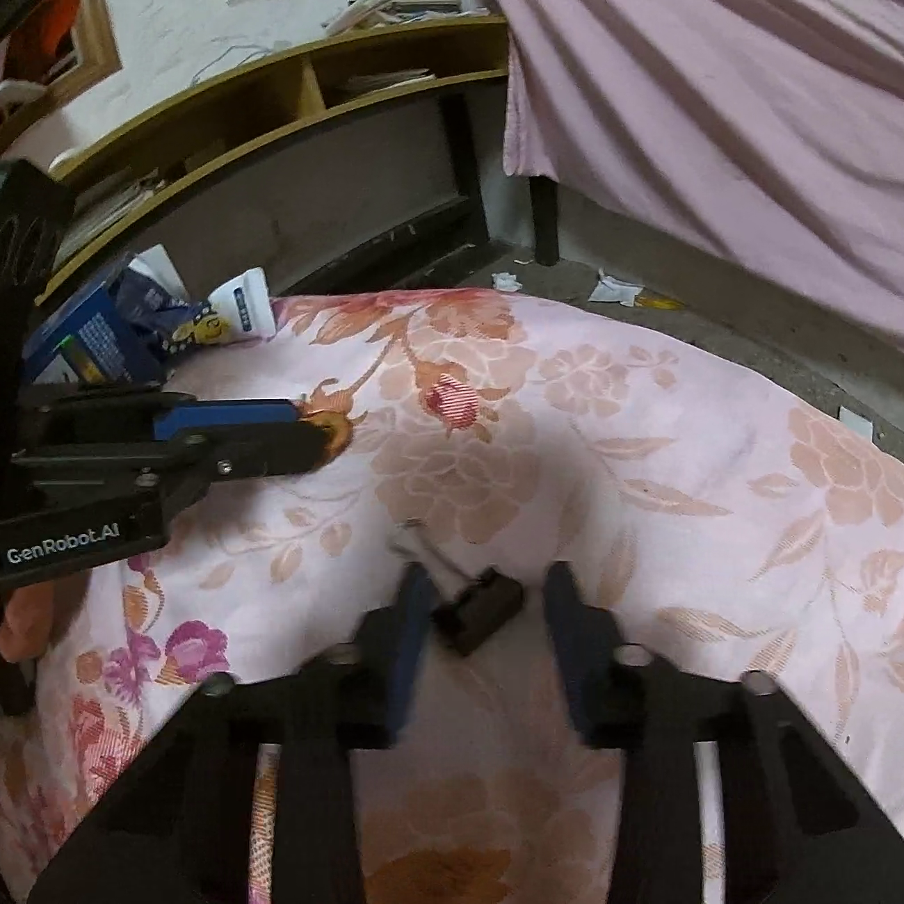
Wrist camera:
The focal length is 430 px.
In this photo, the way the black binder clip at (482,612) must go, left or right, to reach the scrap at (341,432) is left.
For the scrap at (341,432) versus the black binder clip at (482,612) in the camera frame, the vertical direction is up.
